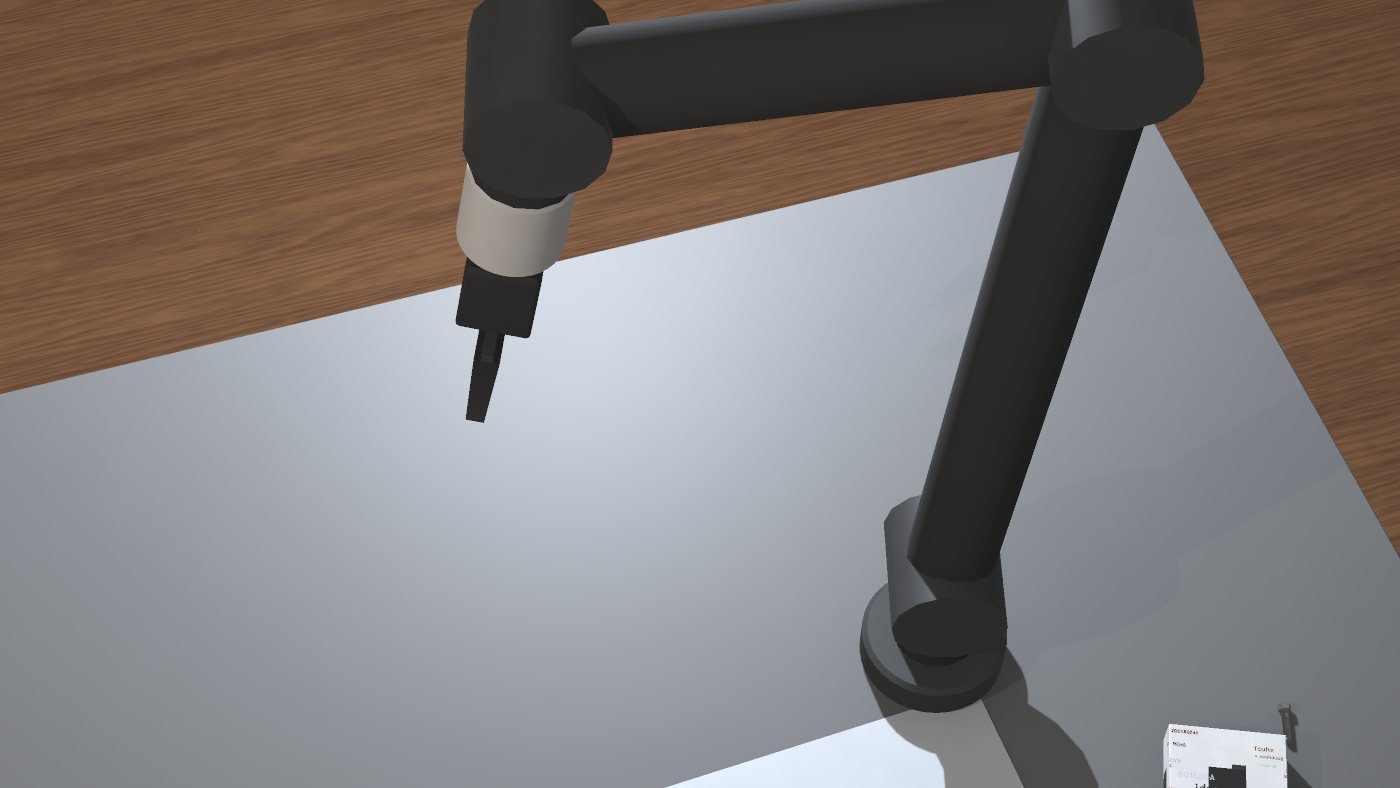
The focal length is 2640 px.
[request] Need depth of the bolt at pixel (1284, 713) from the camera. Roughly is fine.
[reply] 2.1 meters
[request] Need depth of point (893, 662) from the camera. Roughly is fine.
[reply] 2.1 meters
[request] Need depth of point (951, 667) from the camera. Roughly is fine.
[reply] 2.1 meters
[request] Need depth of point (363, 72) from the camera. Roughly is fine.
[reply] 3.5 meters
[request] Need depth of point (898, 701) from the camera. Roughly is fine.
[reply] 2.1 meters
